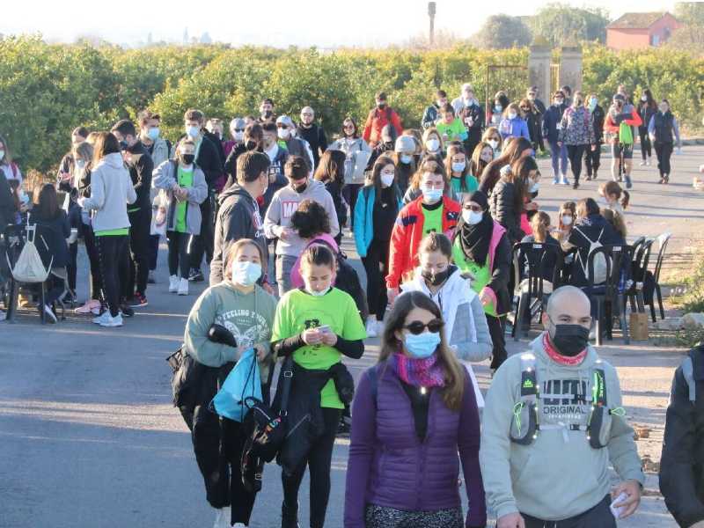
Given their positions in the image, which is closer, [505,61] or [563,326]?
[563,326]

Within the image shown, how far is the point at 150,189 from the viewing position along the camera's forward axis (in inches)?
531

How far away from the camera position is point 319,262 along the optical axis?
255 inches

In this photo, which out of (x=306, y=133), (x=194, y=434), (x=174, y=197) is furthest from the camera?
(x=306, y=133)

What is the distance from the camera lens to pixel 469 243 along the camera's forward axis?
9.22 meters

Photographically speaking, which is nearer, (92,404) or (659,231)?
(92,404)

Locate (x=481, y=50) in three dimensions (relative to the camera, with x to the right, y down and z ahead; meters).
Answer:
(5.71, -9.39, 53.94)

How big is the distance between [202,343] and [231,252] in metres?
0.54

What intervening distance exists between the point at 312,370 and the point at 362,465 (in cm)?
157

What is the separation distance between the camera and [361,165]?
703 inches

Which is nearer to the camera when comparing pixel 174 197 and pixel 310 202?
pixel 310 202

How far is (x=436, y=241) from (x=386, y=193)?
205 inches

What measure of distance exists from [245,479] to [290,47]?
4736 centimetres

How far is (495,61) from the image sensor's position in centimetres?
4716

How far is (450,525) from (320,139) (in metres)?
15.0

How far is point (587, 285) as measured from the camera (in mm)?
12055

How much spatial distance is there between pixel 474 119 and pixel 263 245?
1574 centimetres

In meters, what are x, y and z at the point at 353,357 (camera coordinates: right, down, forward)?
(0.01, 0.50, 6.59)

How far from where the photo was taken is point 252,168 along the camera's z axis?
28.2 ft

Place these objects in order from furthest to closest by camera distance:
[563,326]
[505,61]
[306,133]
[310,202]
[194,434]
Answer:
[505,61]
[306,133]
[310,202]
[194,434]
[563,326]

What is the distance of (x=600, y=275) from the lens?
12109 millimetres

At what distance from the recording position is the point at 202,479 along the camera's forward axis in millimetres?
7902

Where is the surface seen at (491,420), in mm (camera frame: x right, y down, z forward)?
(544, 609, 4781)
